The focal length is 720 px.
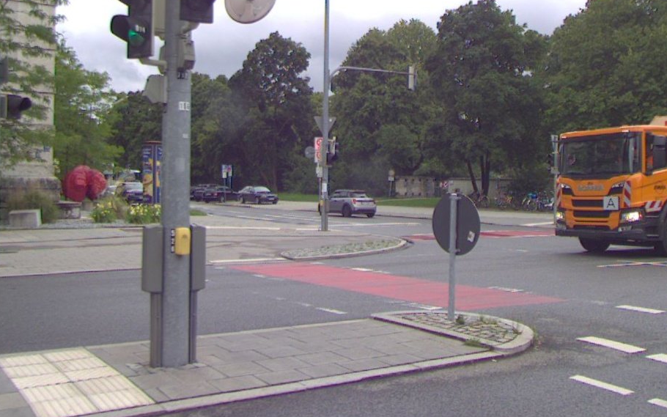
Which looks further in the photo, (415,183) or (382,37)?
(382,37)

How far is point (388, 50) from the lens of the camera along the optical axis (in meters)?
69.4

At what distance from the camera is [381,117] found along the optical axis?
214 feet

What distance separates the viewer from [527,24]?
1970 inches

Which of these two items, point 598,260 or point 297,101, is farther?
point 297,101

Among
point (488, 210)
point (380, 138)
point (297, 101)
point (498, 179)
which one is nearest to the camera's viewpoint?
point (488, 210)

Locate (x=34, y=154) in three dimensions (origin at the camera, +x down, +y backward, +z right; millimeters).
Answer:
(-1555, -21076, -8822)

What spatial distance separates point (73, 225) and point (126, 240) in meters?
4.16

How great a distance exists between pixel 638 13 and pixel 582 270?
38.6m

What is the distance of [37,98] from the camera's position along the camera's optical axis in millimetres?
24723

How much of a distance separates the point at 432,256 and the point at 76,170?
22.5 metres

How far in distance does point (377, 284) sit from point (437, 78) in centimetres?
4045

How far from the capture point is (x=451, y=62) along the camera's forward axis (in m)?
47.3

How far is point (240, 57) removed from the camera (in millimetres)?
77319

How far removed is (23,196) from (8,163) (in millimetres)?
1612

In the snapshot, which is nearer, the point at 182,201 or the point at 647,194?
the point at 182,201

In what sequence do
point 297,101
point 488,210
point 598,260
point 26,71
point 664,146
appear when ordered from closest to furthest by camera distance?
point 598,260, point 664,146, point 26,71, point 488,210, point 297,101

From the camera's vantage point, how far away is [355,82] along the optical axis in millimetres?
66682

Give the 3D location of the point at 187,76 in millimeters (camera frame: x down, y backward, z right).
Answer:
(-962, -5401, -1112)

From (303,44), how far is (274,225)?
56.3 meters

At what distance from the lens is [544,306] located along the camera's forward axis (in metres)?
8.40

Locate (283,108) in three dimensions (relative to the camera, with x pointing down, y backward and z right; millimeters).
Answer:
(-10529, -77812, -5510)

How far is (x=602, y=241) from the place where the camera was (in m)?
18.4
